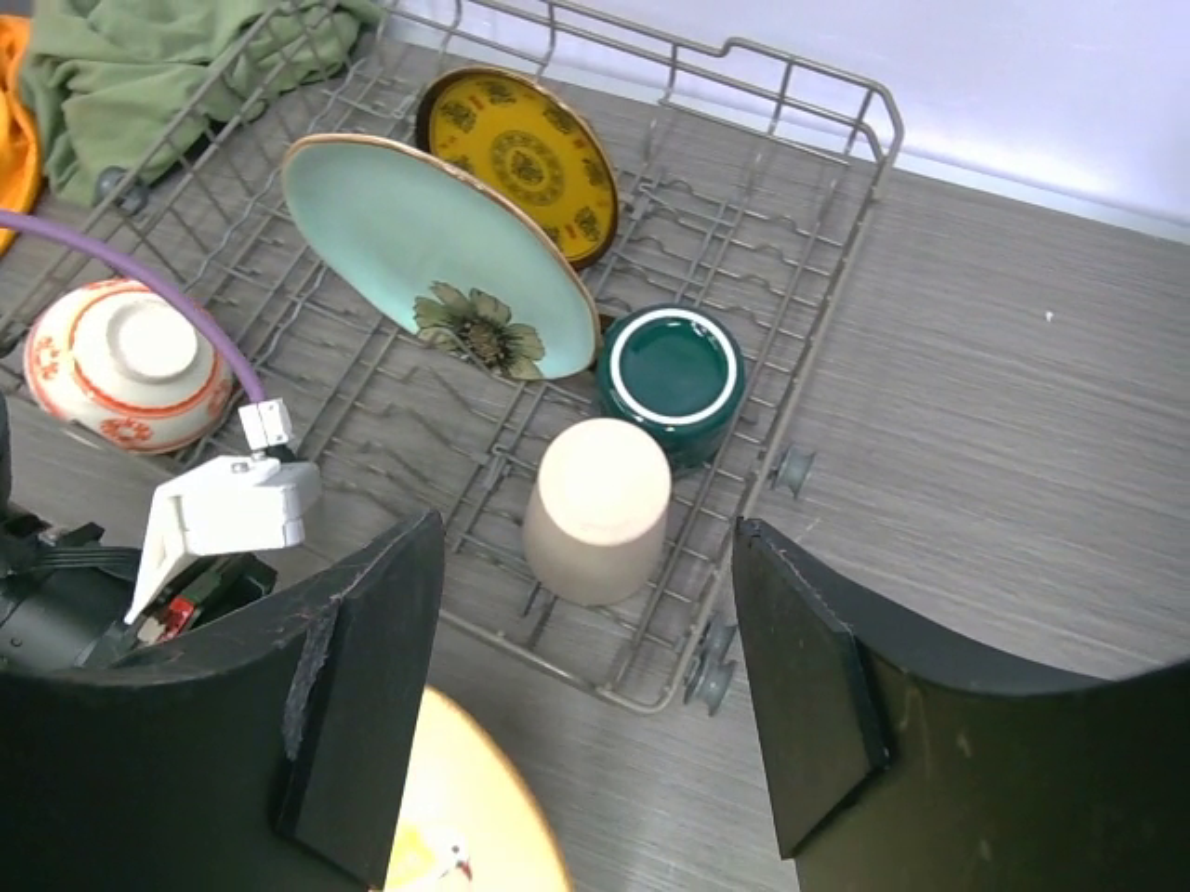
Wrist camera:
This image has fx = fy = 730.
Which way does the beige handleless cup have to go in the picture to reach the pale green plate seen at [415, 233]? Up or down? up
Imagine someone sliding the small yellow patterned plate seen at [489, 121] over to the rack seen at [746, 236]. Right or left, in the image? right
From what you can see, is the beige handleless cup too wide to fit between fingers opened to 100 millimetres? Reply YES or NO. NO
